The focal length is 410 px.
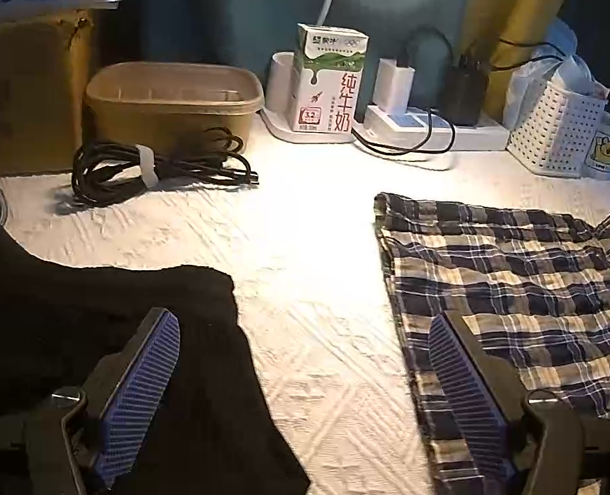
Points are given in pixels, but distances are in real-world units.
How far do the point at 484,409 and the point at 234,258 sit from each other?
21.1cm

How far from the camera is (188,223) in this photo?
288 millimetres

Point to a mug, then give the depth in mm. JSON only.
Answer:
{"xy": [607, 155], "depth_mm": 442}

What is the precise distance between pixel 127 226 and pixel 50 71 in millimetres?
137

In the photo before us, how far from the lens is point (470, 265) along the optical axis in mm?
281

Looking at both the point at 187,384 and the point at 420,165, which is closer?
the point at 187,384

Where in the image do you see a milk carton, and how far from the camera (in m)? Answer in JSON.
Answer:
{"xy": [331, 78], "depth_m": 0.377}

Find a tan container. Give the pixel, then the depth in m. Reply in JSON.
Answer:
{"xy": [173, 98], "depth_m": 0.321}

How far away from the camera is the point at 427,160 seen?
42.6 centimetres

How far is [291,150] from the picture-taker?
1.310 feet

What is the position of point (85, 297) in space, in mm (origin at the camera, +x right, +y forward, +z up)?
(-114, 192, -28)

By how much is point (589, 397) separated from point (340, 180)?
27.1 cm

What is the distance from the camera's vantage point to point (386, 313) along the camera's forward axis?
0.252 meters

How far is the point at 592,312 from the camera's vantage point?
0.242 meters

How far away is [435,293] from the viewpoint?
252mm

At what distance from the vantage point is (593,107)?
38.8 cm

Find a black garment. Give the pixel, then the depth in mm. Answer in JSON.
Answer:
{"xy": [40, 356], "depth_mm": 158}

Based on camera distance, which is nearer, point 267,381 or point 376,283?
point 267,381

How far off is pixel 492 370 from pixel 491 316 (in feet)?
0.567

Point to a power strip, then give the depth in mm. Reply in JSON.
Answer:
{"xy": [472, 137], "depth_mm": 455}

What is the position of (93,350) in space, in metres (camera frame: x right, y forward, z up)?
(-0.098, 0.170, -0.050)

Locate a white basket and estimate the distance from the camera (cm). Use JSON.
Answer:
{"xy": [554, 129], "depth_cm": 40.3}

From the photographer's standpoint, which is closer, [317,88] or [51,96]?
[51,96]
